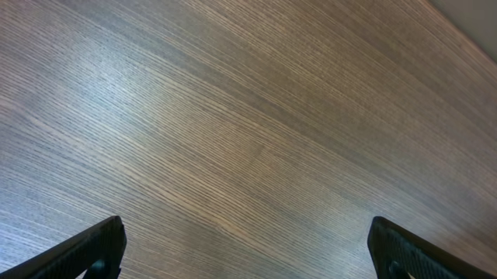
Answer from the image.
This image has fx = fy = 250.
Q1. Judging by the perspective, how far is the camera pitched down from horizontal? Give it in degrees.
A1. Approx. 76°

